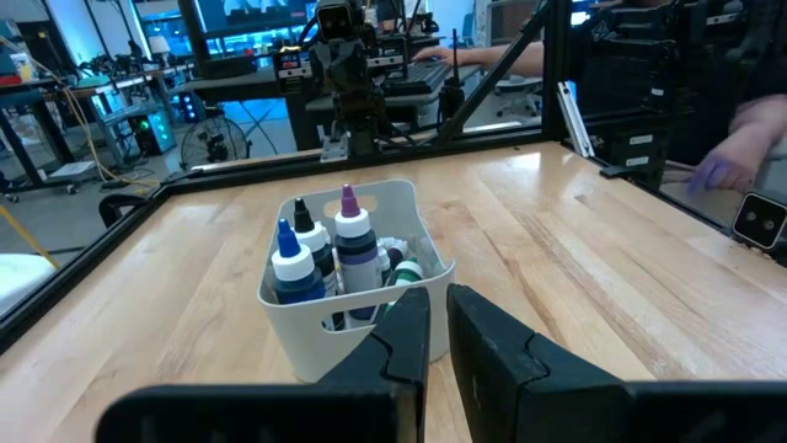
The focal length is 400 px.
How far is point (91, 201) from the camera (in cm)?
329.7
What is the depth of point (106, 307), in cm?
42.5
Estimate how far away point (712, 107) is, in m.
0.69
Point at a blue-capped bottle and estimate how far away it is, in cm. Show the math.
Pixel: (299, 287)
Endpoints: (273, 264), (312, 256)
Apparent size = √((312 - 273)² + (264 - 256)²) = 40 px
Physical size ≈ 2.6 cm
Depth = focal length × physical size / apparent size = 400 × 2.6 / 40 = 26.0 cm
